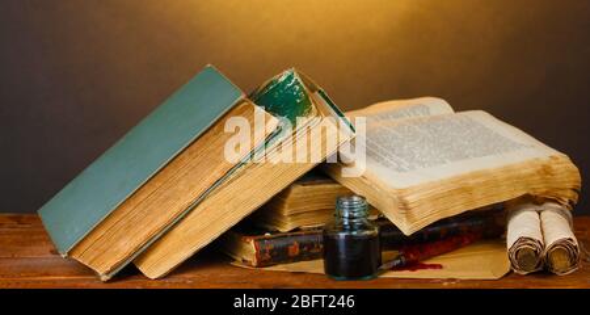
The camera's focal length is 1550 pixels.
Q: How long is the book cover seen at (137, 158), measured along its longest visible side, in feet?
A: 0.7
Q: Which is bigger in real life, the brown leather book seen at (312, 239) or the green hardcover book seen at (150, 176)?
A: brown leather book
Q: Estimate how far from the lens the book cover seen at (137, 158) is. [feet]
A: 4.4
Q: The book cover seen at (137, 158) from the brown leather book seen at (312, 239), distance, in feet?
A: 0.5
